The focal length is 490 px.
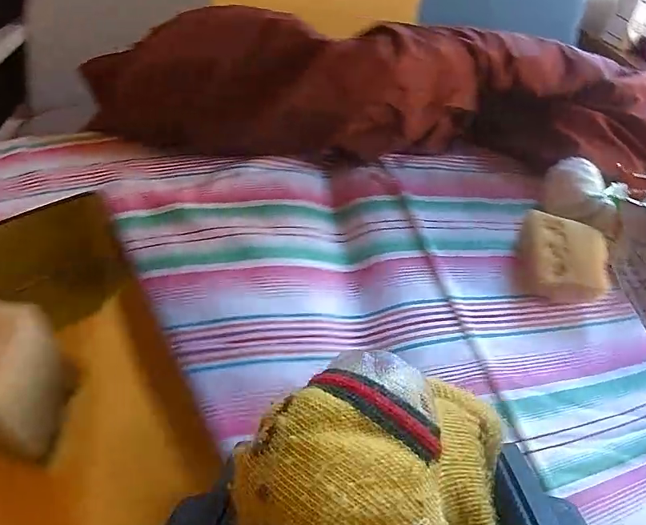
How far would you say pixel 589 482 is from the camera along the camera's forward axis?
8.30 inches

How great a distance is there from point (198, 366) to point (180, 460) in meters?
0.052

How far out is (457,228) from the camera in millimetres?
355

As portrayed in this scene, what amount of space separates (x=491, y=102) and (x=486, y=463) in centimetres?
40.0

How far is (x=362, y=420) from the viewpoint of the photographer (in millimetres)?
87

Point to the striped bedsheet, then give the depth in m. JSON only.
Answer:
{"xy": [387, 259], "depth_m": 0.319}

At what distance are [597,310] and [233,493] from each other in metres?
0.316

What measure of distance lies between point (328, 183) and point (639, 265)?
253 millimetres

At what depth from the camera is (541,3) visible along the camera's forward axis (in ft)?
2.754

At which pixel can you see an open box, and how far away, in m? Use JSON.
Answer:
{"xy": [130, 323], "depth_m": 0.257}

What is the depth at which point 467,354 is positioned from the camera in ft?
0.873

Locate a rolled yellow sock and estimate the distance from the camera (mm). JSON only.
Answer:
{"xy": [371, 499], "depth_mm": 76}

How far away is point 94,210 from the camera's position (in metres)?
0.262

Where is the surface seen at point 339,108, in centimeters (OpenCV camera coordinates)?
(1.0, -11.1, 34.2)

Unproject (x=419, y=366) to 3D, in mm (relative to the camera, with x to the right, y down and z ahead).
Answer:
(52, 56, 258)

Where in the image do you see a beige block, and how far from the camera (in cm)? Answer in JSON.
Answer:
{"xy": [563, 255], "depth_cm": 30.8}

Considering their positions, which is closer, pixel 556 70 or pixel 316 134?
pixel 316 134

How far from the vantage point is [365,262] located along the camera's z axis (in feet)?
1.054

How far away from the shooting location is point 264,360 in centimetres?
24.9

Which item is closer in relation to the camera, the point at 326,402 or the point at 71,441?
the point at 326,402

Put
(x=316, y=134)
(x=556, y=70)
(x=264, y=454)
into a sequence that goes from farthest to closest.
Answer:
(x=556, y=70) > (x=316, y=134) > (x=264, y=454)
